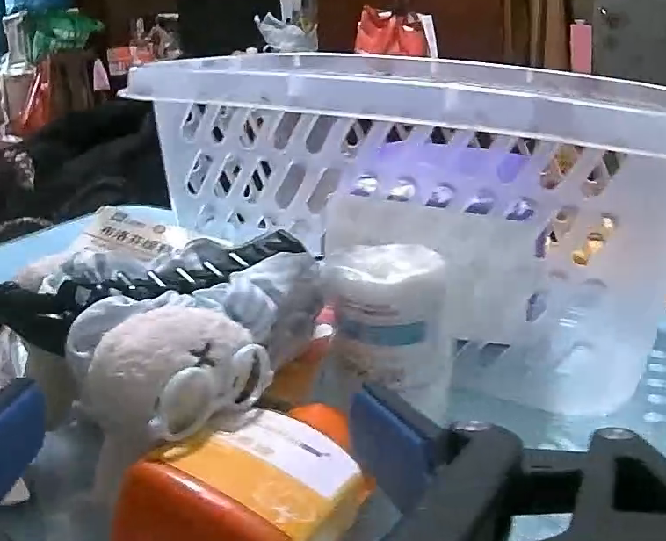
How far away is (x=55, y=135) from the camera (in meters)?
1.492

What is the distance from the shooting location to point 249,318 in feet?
0.643

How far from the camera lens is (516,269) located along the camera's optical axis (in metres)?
0.251

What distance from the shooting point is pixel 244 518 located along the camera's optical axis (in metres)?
0.141

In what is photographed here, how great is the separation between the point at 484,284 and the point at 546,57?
8.236ft

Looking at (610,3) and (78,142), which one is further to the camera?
(610,3)

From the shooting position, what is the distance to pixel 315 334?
23.4 centimetres

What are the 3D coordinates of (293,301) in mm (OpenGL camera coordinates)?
(-12, -10, -211)

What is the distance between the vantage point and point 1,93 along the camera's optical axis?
280.8 cm

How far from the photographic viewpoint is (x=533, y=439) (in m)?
0.249

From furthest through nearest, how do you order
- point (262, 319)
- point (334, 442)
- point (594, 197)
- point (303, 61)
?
point (303, 61)
point (594, 197)
point (262, 319)
point (334, 442)

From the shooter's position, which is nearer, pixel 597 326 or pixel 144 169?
pixel 597 326

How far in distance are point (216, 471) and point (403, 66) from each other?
1.042ft

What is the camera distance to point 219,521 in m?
0.140

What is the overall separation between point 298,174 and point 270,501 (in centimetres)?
16.2

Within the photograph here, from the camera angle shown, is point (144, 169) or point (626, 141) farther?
point (144, 169)

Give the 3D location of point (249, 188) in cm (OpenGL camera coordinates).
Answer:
(-3.8, 3.7, -29.3)

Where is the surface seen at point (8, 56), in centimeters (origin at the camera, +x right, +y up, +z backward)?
(-155.2, 105.0, -279.5)

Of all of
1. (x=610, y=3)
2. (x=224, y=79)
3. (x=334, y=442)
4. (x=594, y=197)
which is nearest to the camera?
(x=334, y=442)

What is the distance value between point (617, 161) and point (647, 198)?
0.019 meters

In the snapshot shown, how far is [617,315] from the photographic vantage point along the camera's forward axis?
0.242 meters

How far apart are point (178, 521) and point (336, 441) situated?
52 millimetres

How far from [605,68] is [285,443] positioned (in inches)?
102.58
